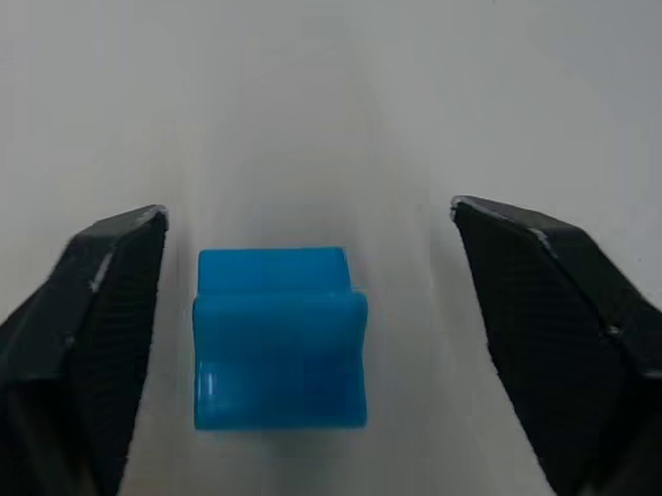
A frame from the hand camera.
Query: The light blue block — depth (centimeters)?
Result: I'd say 8.8cm.
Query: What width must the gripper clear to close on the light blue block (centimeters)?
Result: Approximately 2.9cm.
